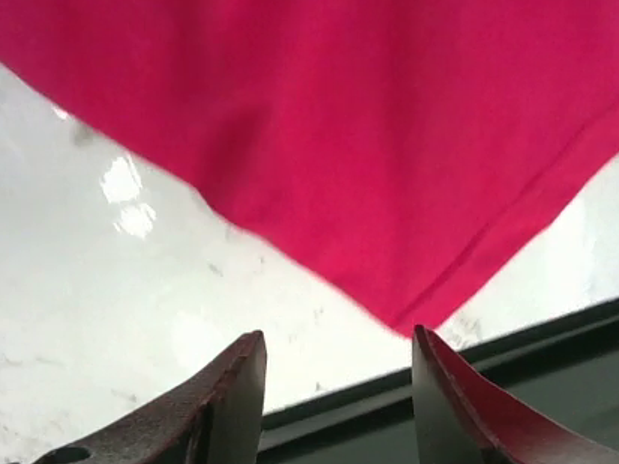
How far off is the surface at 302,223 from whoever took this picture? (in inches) Its depth is about 8in.
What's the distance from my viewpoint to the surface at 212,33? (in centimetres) 17cm or so.
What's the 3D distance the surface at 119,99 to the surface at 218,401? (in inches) 4in
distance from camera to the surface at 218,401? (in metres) Close to 0.10m.
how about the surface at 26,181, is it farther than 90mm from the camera yes
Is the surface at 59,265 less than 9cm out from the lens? no
